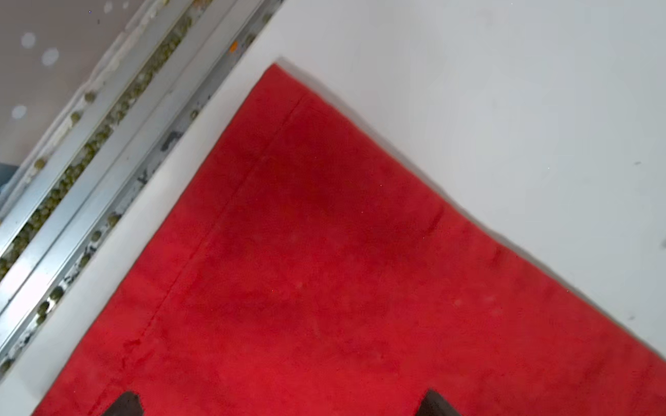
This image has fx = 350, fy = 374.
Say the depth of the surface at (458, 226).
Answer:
165mm
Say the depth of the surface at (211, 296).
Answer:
142mm
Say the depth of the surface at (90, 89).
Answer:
173mm
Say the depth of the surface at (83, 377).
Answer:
130mm
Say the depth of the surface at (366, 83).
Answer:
158mm
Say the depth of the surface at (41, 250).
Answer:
166mm
